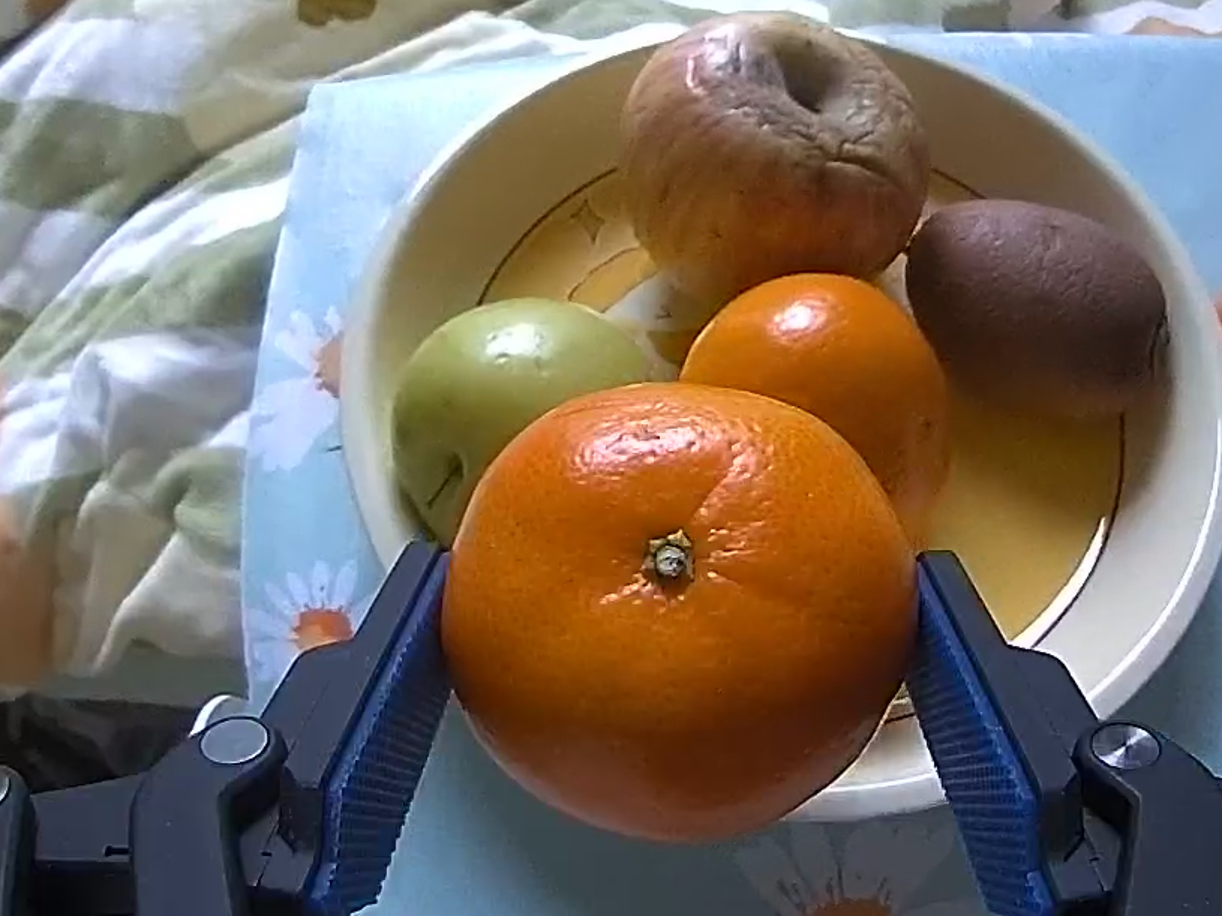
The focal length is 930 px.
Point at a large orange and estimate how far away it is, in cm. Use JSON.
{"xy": [676, 618], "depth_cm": 9.1}
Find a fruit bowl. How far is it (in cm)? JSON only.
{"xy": [1093, 531], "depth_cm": 19.6}
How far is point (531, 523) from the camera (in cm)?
9.9
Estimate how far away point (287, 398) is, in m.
0.222
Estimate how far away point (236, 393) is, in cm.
40.2
